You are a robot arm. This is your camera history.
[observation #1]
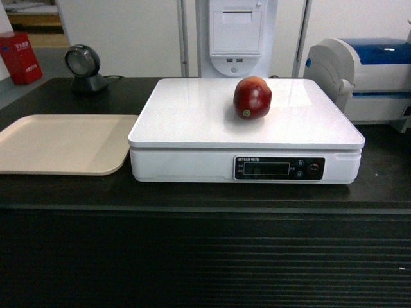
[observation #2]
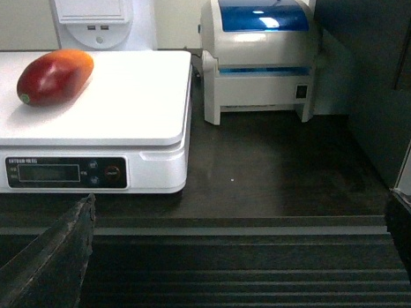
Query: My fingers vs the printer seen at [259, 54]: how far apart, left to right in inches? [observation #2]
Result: Just about 2.5 inches right.
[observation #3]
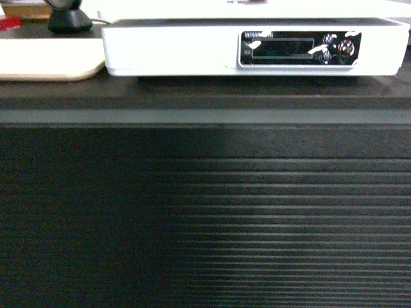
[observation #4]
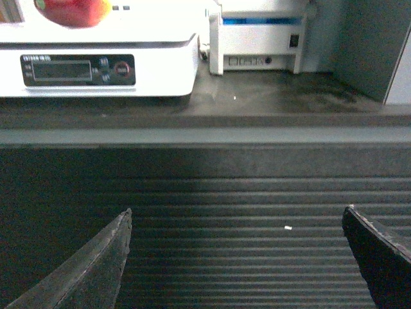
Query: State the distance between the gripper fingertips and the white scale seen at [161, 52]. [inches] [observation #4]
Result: Something like 9.8 inches.
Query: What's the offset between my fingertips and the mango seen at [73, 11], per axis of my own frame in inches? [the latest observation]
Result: Approximately 7.2 inches left, 2.6 inches up and 11.3 inches forward.
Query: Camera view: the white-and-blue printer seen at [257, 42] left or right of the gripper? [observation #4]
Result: From what I can see, right.
